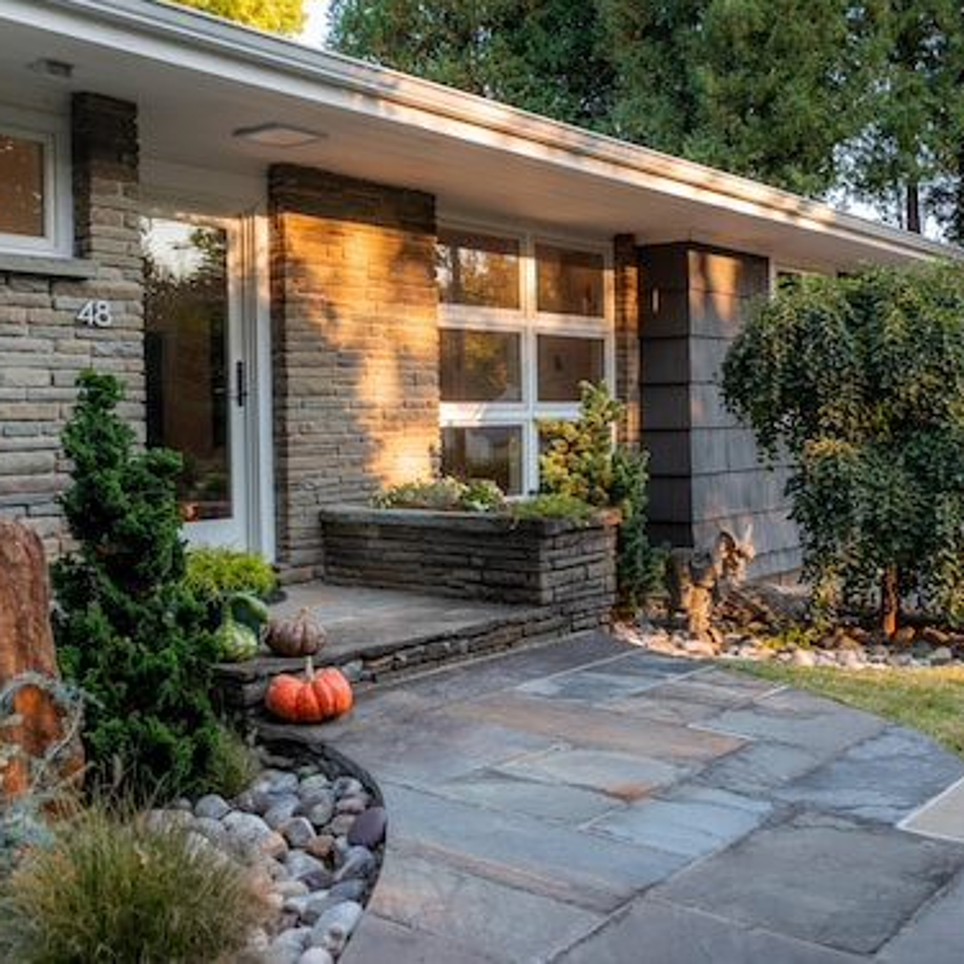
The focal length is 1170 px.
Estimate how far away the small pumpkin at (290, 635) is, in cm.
444.5
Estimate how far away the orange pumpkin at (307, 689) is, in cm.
417.6
